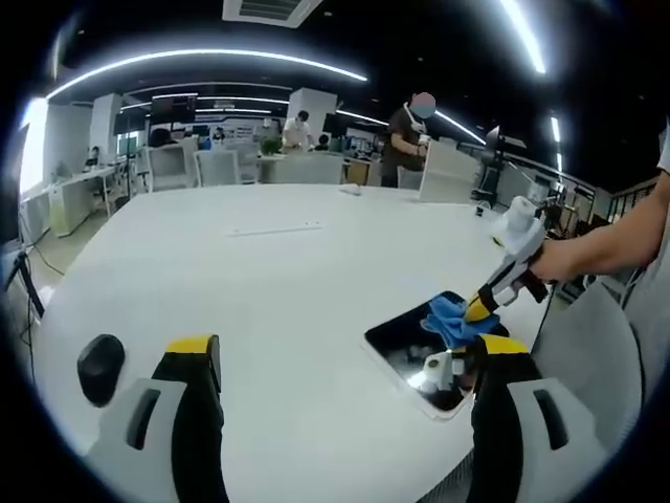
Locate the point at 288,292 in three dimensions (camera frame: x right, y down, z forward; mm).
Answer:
(-97, 67, 367)

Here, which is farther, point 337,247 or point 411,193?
point 411,193

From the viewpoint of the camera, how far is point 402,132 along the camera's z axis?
1.65 meters

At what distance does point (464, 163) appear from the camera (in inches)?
54.93

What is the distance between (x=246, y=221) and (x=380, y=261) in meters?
0.42

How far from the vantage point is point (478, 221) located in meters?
1.16

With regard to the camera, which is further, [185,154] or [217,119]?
[217,119]

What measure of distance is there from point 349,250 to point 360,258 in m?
0.04

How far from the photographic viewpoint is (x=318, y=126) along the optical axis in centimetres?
423.1

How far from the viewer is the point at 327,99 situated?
3.98 meters

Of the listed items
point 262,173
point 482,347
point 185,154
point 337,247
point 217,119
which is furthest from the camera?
point 217,119

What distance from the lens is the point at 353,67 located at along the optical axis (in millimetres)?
3030

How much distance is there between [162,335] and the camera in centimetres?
21.6

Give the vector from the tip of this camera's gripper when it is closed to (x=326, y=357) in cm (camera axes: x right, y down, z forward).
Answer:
(-2.2, 8.1, 13.5)

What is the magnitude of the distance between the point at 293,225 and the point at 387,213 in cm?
48.0

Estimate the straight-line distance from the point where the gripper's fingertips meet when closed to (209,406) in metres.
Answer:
0.08

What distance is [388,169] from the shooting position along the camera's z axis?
5.876 ft

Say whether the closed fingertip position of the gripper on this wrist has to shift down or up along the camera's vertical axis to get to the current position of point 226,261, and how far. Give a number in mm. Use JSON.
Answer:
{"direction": "up", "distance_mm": 34}

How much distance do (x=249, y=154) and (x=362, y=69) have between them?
107.09 inches

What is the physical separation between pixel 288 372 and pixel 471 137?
19.691 ft

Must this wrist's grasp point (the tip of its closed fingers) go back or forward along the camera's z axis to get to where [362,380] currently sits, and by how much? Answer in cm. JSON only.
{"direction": "forward", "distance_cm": 11.0}

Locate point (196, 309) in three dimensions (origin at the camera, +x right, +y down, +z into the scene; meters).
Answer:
(-0.230, 0.086, 0.280)

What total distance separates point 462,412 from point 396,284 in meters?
0.29

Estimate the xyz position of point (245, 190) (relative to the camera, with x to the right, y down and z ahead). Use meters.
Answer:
(-0.511, -0.324, 1.026)

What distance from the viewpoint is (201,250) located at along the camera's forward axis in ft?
1.42

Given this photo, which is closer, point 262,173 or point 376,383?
point 376,383

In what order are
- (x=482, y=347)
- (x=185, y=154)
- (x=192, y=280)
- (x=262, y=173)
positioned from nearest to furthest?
(x=482, y=347) → (x=192, y=280) → (x=185, y=154) → (x=262, y=173)
